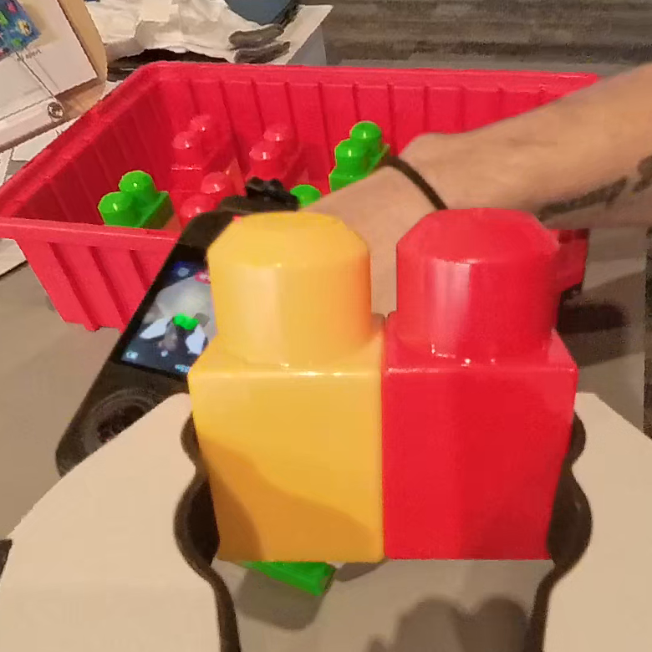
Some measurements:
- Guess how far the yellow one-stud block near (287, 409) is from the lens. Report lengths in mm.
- about 111 millimetres
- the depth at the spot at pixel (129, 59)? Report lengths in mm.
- about 757 millimetres
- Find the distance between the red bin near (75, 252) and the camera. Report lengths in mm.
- about 518 millimetres
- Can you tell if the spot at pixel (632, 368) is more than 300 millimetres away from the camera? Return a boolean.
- true
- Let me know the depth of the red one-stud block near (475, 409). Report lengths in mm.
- about 108 millimetres
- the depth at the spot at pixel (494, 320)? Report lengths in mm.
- about 107 millimetres
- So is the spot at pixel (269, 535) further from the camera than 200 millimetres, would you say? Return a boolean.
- false
